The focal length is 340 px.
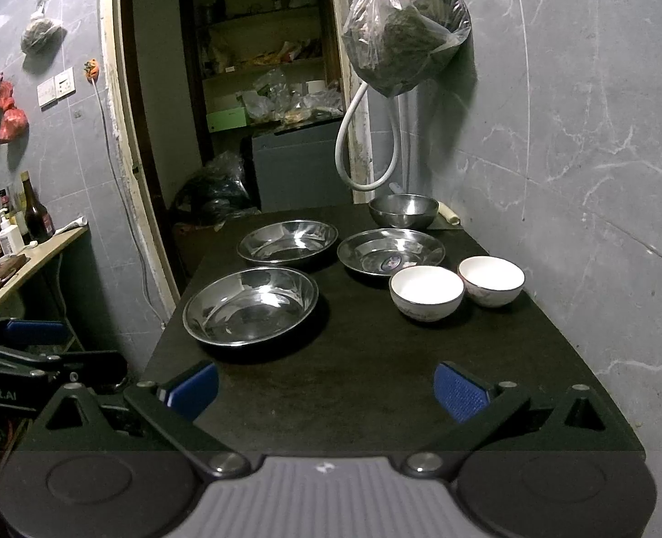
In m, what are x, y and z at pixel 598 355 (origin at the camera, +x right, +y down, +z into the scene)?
(0.261, 0.081, 0.247)

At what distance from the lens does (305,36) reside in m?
1.724

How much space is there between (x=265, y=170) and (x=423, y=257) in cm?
96.7

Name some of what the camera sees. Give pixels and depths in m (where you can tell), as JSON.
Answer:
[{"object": "steel bowl", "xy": [403, 210]}, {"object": "wall", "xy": [565, 266], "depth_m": 0.302}]

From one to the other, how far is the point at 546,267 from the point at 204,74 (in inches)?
83.63

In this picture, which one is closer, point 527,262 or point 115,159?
point 527,262

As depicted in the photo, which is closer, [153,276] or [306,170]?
[153,276]

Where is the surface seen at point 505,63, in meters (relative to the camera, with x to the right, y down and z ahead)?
(0.222, -0.265, 0.334)

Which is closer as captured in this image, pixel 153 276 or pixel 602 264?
pixel 602 264

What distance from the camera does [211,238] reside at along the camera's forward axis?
1838 mm

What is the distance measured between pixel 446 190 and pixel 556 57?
0.408 meters

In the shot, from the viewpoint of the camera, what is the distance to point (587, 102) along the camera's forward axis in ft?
0.715

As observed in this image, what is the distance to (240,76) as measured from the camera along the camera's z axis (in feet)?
5.918

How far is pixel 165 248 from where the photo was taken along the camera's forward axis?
43.15 inches

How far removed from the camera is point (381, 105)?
0.853 m

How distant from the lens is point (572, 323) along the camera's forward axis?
0.291m

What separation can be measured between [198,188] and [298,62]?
0.951 m

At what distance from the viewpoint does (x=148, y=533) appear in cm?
3.2
